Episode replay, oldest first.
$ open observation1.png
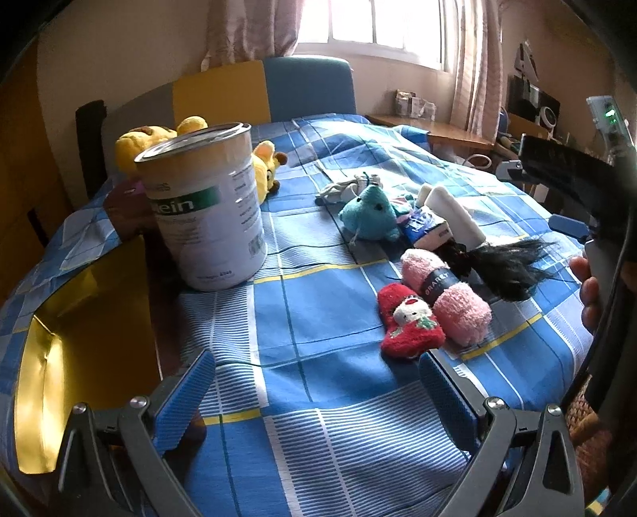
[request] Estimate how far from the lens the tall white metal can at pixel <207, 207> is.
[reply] 19.9 cm
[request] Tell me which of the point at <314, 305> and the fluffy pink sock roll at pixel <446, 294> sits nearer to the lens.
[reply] The fluffy pink sock roll at pixel <446, 294>
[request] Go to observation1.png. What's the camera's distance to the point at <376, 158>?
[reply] 52.1 cm
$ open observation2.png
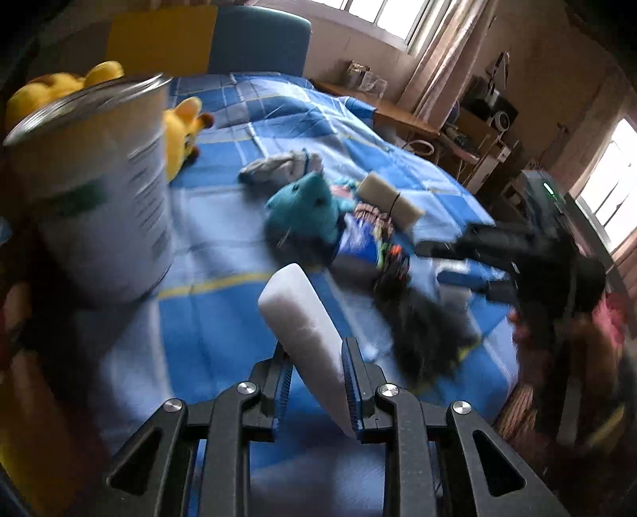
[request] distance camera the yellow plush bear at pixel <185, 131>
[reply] 22.5 cm
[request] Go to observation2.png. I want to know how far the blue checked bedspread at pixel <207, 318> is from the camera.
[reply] 18.7 cm
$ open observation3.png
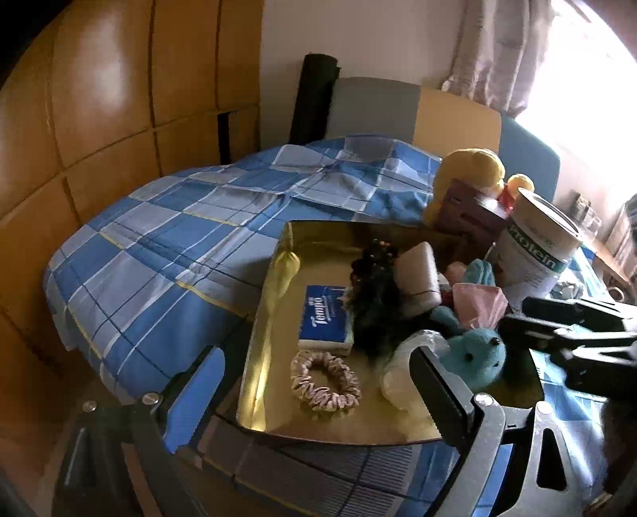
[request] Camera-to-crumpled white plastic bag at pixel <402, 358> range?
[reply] 19.2 cm
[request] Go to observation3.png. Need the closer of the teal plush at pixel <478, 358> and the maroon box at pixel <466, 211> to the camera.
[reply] The teal plush
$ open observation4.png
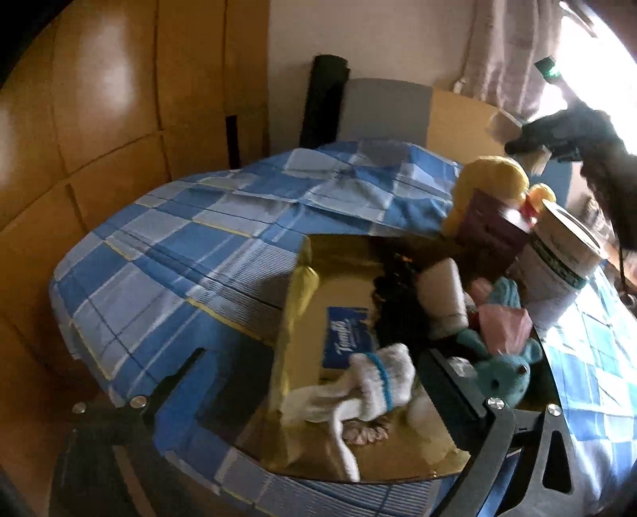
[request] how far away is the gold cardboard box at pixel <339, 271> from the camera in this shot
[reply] 33.8 cm
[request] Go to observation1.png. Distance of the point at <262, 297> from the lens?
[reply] 25.7 cm
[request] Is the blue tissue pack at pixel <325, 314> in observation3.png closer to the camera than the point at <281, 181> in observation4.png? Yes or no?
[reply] Yes
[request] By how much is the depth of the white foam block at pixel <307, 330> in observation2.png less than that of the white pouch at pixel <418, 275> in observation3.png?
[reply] 15.5 cm
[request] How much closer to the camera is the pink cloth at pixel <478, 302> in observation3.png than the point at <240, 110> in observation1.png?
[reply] 53.7 cm
